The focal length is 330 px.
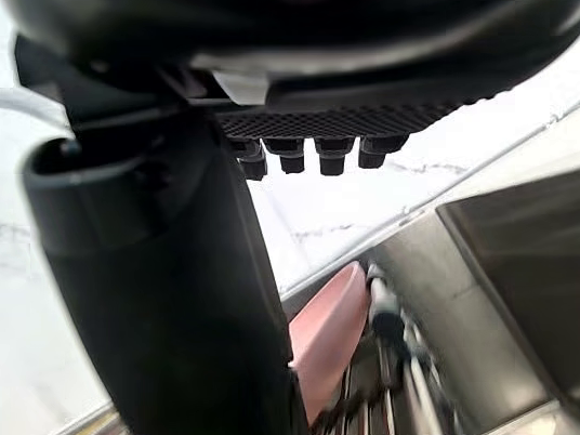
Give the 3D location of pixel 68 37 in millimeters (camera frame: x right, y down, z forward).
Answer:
(-31, -25, 49)

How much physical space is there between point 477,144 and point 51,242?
47.8 cm

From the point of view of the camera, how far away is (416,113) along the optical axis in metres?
0.068

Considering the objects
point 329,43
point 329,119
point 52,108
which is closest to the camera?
point 329,43

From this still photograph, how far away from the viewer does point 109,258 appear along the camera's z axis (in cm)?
5.1

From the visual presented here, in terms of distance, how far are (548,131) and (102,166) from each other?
1.649ft

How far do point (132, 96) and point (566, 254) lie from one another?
25.3cm

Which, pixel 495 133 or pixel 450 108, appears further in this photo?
pixel 495 133

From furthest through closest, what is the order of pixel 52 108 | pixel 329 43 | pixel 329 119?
pixel 52 108
pixel 329 119
pixel 329 43

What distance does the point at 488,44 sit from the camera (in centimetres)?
4.8

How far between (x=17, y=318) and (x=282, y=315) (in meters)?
0.698

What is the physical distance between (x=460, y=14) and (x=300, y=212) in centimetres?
43.5

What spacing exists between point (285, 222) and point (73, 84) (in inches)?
17.02

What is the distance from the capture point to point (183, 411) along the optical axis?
2.31 inches

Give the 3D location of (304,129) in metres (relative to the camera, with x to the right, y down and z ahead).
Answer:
(0.003, -0.021, 0.081)

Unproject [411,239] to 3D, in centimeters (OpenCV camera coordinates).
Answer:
(10.9, 2.0, 28.7)

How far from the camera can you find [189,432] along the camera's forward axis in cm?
6.0

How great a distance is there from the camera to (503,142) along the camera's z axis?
0.415 m

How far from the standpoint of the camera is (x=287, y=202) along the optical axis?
48.3 centimetres

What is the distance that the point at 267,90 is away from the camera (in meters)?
0.057

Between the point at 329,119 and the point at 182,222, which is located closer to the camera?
the point at 182,222

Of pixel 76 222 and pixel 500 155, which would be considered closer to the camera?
pixel 76 222

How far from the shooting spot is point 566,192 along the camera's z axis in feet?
0.590
